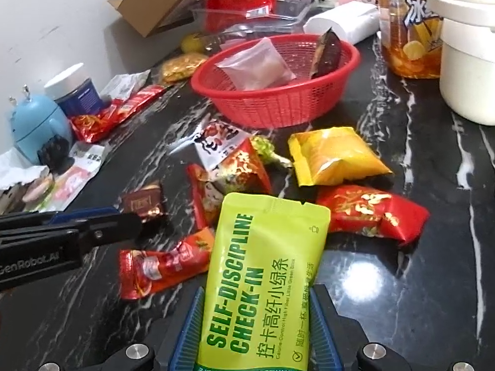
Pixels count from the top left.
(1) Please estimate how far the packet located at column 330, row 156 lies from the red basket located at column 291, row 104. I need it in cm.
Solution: The estimated distance from the red basket located at column 291, row 104 to the packet located at column 330, row 156 is 7.9 cm.
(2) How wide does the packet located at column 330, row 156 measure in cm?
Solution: From the image, the width of the packet located at column 330, row 156 is estimated at 6.0 cm.
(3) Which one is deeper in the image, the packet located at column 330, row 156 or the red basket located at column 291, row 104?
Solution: For the red basket located at column 291, row 104 versus the packet located at column 330, row 156, the deeper object is the red basket.
